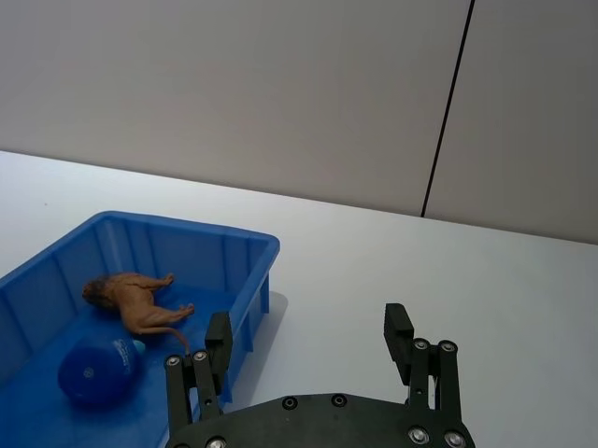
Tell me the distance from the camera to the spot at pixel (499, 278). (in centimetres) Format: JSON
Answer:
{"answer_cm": 40.2}
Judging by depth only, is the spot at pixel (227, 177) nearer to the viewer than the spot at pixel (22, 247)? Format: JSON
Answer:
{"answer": false}
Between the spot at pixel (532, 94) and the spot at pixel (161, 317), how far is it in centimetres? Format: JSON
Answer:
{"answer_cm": 45.7}
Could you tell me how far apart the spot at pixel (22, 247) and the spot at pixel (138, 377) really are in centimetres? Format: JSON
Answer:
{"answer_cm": 26.2}
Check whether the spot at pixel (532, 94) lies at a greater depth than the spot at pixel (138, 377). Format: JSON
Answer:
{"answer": true}
